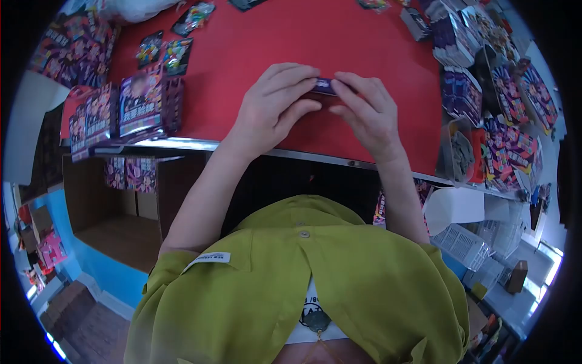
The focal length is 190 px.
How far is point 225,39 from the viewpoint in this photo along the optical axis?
254 millimetres

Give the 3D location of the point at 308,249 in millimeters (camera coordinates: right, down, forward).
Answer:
(22, 70, 185)

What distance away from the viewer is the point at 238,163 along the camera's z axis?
22.1 centimetres

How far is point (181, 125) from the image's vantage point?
0.284m

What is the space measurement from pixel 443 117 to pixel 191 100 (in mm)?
554

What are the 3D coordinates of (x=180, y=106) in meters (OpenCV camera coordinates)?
(-0.184, -0.130, 0.263)

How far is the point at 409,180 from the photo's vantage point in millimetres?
246

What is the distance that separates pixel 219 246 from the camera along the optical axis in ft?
0.588

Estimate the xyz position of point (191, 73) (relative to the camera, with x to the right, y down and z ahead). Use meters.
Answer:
(-0.172, -0.195, 0.261)

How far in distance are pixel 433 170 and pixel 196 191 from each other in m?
0.465

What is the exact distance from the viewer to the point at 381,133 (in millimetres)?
195

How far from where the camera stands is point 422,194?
2.011 ft

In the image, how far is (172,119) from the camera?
254 millimetres

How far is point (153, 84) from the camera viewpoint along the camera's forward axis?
188 mm
